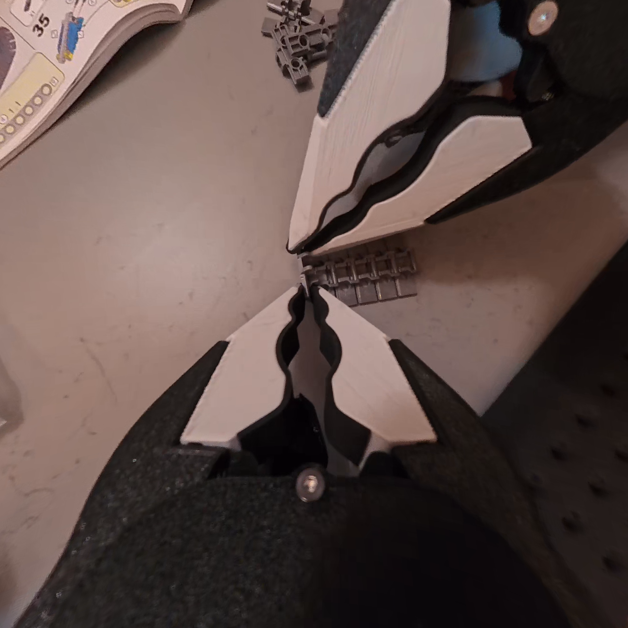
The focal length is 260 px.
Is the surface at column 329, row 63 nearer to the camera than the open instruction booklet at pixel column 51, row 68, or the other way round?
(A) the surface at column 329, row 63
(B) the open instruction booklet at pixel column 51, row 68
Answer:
(A) the surface at column 329, row 63
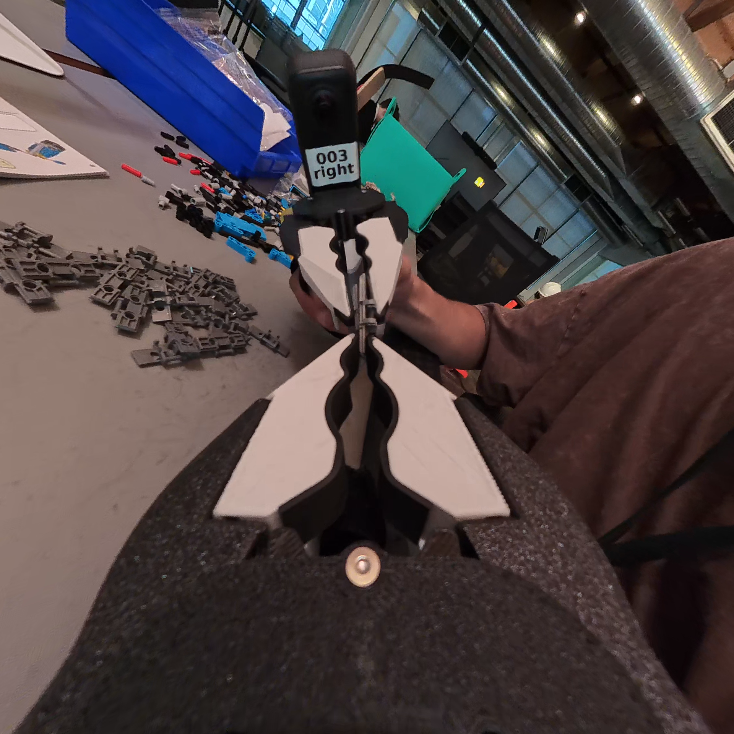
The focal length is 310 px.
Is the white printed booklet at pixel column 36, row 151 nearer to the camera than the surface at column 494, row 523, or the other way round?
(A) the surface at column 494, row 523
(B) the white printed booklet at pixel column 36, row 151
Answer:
(A) the surface at column 494, row 523
